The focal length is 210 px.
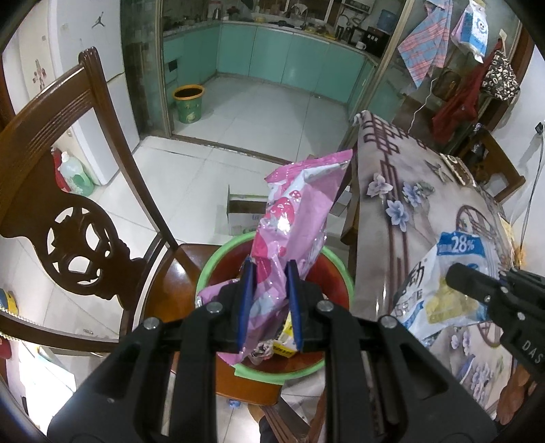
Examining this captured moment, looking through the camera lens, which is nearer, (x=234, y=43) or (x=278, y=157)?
(x=278, y=157)

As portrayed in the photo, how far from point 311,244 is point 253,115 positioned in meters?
1.814

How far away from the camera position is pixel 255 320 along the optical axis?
0.341ft

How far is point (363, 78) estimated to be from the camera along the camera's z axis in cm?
170.5

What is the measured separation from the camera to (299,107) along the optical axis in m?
1.935

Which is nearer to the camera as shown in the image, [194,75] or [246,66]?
[194,75]

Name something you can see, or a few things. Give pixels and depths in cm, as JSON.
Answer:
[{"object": "pink snack bag", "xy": [296, 204], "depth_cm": 12.2}, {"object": "green bin", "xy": [188, 104], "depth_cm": 137.7}, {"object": "green-rimmed red basin", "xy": [340, 272], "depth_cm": 32.2}]

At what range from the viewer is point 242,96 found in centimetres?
188.4

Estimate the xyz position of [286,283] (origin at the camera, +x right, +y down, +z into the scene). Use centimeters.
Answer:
(0.8, 3.6, 10.6)

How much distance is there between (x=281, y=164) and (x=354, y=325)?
1.404m

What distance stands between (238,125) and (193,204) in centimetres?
83.2

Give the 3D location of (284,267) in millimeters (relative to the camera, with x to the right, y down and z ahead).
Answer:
(8, 29, 112)

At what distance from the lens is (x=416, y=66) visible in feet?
1.934

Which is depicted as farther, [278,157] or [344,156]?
[278,157]

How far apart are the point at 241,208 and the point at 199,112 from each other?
1056 mm

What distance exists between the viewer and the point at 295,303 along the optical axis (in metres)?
0.082

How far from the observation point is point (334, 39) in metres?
1.630

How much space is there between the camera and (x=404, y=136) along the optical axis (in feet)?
1.707
